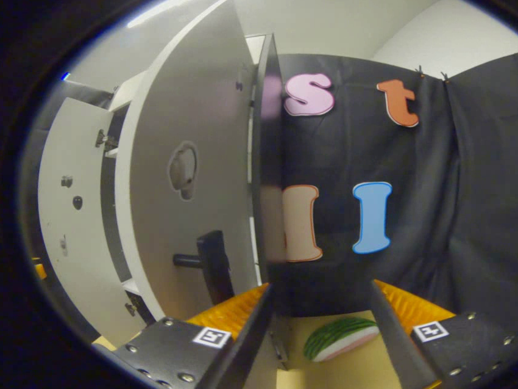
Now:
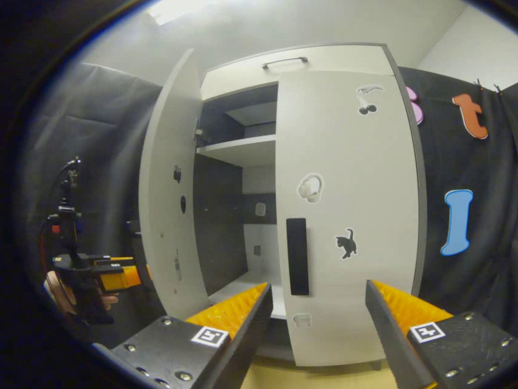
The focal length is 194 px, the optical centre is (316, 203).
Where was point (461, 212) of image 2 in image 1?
[377, 207]
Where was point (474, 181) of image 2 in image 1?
[395, 172]
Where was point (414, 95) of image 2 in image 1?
[327, 82]
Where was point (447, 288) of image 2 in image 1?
[367, 287]
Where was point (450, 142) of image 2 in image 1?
[365, 131]
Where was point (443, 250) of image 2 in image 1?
[356, 248]
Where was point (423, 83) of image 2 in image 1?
[345, 69]
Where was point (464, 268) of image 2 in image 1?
[386, 268]
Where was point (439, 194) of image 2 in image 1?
[346, 187]
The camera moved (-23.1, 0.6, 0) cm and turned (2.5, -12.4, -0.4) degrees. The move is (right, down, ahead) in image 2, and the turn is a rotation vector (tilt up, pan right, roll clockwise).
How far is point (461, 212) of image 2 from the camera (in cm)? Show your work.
In image 1: (377, 207)
Lens distortion: too large to triangulate
Estimated depth ~ 66.7 cm
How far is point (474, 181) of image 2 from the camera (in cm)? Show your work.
In image 1: (395, 172)
Lens distortion: too large to triangulate
Estimated depth ~ 65.1 cm
